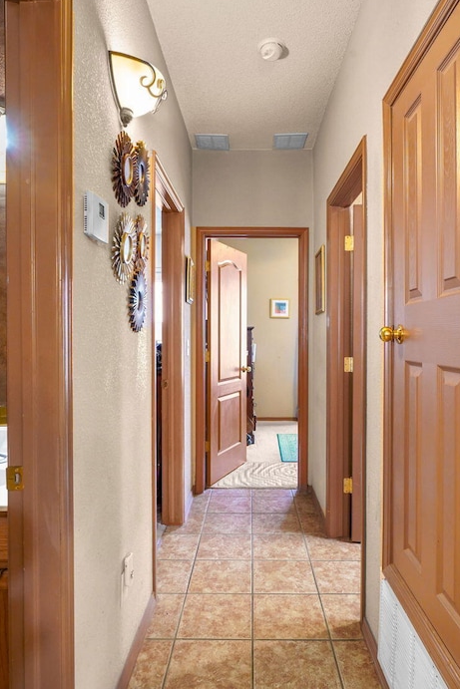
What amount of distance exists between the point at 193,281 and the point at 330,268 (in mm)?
1096

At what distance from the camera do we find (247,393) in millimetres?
5079

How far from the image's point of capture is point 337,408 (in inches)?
108

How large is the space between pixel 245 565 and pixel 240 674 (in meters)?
0.79

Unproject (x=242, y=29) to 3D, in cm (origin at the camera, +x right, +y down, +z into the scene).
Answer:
(6, -146, 214)

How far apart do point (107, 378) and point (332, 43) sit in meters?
1.97

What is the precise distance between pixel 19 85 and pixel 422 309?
116cm

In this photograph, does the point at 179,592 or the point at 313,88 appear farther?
the point at 313,88

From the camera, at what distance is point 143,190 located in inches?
71.3

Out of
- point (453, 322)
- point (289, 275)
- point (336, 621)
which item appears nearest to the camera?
point (453, 322)

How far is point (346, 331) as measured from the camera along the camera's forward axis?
2.72m

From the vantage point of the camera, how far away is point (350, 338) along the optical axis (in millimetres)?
2717

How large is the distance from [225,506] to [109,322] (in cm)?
224

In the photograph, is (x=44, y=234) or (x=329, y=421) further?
(x=329, y=421)

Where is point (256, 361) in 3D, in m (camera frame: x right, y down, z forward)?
(0.41, 0.26, 6.77)

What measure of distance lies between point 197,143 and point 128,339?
2231 mm

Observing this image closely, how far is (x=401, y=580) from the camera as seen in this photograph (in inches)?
55.4

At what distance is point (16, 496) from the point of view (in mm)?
1099

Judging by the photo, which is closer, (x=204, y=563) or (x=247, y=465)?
(x=204, y=563)

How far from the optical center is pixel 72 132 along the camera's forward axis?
45.0 inches

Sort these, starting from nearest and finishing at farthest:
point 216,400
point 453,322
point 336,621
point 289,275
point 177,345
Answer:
point 453,322, point 336,621, point 177,345, point 216,400, point 289,275

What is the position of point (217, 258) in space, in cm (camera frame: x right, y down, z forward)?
(-10, -70, 375)

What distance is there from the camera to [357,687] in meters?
1.56
